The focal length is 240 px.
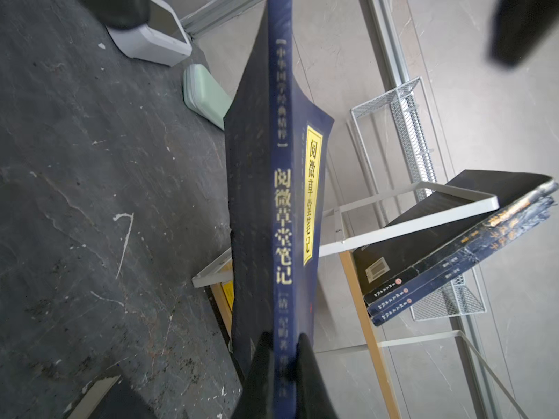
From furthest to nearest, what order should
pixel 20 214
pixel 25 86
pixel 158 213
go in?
pixel 158 213
pixel 25 86
pixel 20 214

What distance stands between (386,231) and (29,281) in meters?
0.301

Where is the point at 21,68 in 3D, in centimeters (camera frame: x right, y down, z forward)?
(-21.8, -11.3, 20.5)

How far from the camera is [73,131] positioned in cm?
23.1

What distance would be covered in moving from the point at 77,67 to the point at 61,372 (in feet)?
0.892

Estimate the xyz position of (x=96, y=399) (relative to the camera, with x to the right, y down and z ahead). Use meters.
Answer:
(-0.129, 0.126, 0.170)

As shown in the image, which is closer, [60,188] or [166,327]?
[60,188]

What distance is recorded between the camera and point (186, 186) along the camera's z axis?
37.0 cm

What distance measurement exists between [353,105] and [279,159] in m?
0.566

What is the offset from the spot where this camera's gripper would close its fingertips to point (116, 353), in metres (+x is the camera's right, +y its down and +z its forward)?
(-0.143, 0.067, 0.114)

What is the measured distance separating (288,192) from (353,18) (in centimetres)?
64.4

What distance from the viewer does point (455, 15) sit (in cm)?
49.6

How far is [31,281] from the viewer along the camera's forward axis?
0.561ft

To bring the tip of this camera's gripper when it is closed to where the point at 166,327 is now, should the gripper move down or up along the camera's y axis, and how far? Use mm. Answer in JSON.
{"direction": "down", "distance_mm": 71}

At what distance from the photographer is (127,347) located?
0.218m

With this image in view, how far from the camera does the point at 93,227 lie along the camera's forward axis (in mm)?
222

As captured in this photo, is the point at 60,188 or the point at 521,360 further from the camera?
the point at 521,360

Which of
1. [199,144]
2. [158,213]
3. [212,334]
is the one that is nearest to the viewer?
[158,213]

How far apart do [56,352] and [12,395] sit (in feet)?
0.089

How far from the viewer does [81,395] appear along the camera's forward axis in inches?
7.01

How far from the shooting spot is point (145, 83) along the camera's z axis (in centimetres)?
35.1

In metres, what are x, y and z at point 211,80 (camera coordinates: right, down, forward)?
(-0.131, -0.234, 0.461)

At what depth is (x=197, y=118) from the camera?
468 millimetres

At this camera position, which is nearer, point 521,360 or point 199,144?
point 199,144

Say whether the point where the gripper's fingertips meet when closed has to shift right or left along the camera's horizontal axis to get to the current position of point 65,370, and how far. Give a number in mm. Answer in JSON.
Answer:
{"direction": "left", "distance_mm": 156}

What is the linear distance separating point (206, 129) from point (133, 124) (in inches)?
7.52

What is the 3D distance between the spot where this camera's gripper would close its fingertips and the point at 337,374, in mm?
700
